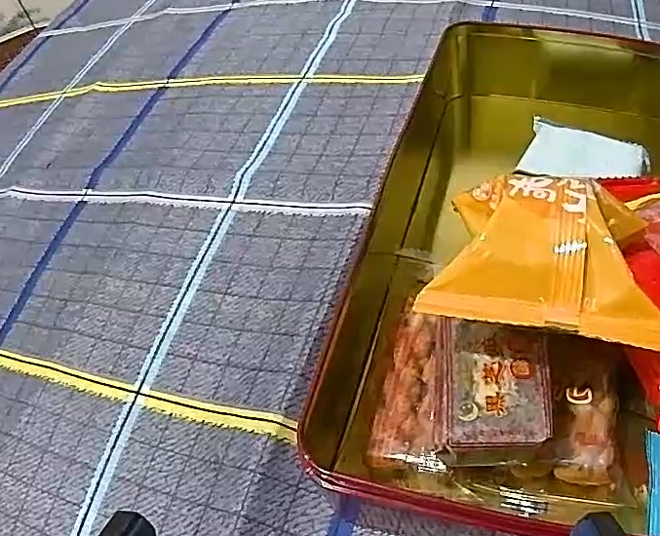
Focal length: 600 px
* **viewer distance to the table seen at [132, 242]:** 30.3 cm
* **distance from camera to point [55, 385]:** 25.6 cm
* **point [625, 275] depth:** 14.5 cm
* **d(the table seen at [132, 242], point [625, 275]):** 24.0 cm
